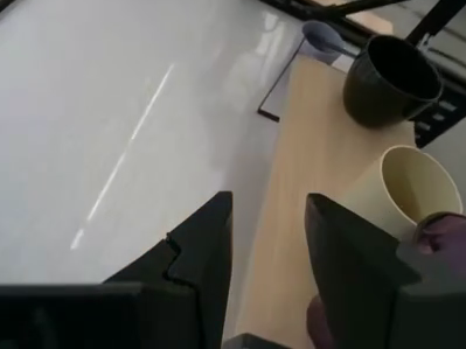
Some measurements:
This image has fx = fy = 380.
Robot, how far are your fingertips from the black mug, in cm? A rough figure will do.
The gap is 36 cm.
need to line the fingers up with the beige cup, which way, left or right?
The beige cup? right.
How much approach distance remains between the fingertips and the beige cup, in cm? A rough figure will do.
Looks like 19 cm.
